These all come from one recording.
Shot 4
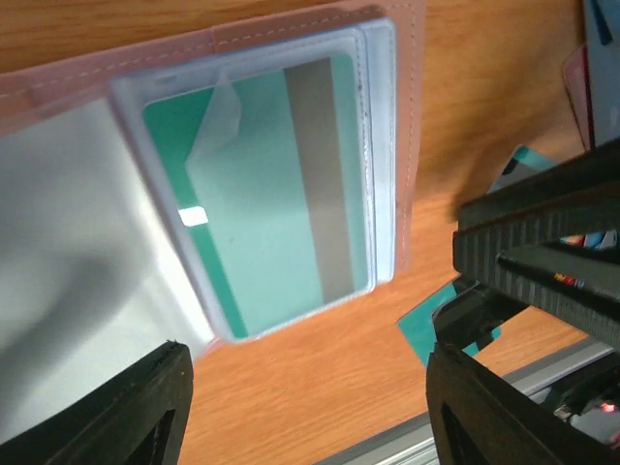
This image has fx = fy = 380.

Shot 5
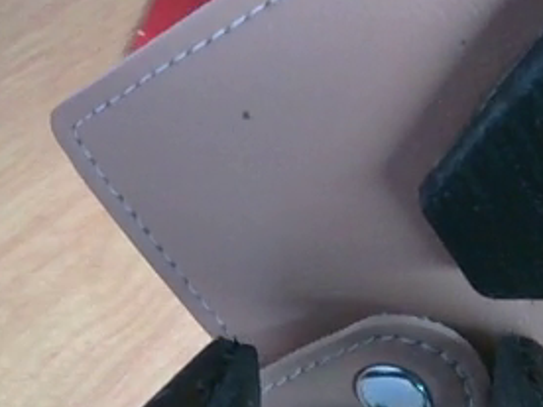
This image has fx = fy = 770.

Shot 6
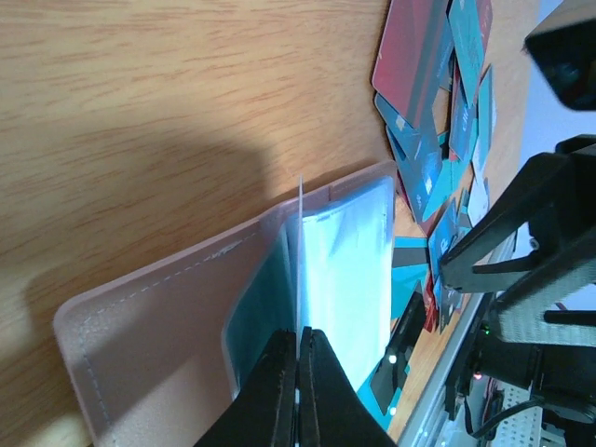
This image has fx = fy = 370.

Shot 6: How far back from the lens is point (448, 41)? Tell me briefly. 0.221 meters, roughly.
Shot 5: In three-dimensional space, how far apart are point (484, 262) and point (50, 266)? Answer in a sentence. It comes to 0.279 meters.
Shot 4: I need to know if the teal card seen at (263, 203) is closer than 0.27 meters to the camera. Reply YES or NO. YES
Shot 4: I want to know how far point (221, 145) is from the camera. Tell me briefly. About 0.097 meters.
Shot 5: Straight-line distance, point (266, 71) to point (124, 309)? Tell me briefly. approx 0.265 meters
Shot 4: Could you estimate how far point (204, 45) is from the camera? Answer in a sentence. Its depth is about 0.093 meters.
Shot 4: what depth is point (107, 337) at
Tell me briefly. Roughly 0.122 meters from the viewpoint.
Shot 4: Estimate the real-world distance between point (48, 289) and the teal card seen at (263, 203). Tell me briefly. Roughly 0.065 meters.
